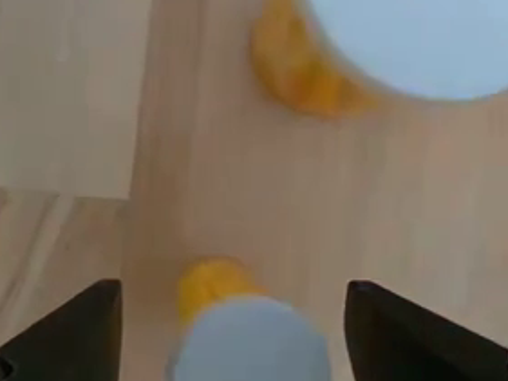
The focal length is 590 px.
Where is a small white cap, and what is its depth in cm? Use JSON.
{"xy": [248, 376], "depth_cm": 9.4}
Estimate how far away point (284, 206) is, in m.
0.154
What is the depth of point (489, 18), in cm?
8.8
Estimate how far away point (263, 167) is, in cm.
15.3
